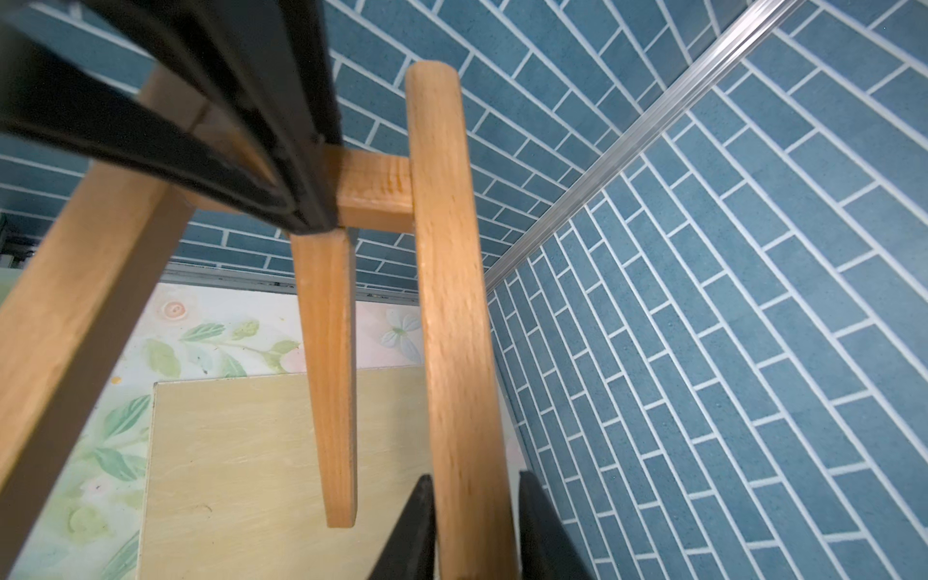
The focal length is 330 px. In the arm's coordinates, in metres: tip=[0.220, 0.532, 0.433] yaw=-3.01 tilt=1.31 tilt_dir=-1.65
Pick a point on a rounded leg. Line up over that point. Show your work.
Rounded leg: at (447, 301)
Spot straight below the gripper: below the picture
Error right in the picture ≈ -0.031 m
Error up in the picture ≈ 0.029 m
Picture right, in the arm's axes = (cos(yaw), sin(yaw)) = (cos(-3.01), sin(-3.01)) = (-0.991, -0.131)
Picture up, in the arm's axes = (-sin(yaw), cos(yaw)) = (0.131, -0.991)
Move = error right · picture right + error up · picture up = -0.031 · (-0.991, -0.131) + 0.029 · (0.131, -0.991) = (0.035, -0.025) m
Goal = tip + move = (0.220, 0.532) + (0.035, -0.025) = (0.255, 0.507) m
Length of the move = √(0.035² + (-0.025)²) = 0.043 m
Already lined up (within 0.02 m)? 0.043 ≥ 0.02, so no
